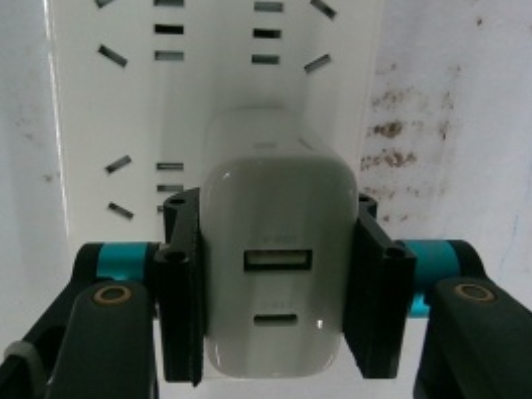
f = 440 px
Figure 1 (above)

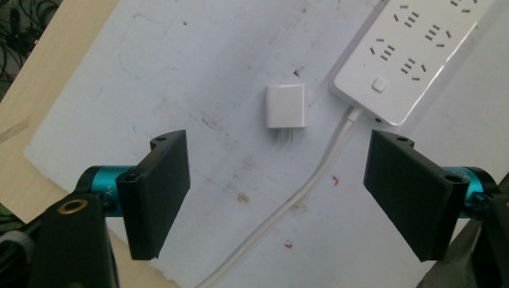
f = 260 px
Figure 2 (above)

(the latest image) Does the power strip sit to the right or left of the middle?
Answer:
right
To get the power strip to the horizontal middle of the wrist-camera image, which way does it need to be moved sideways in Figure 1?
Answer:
right
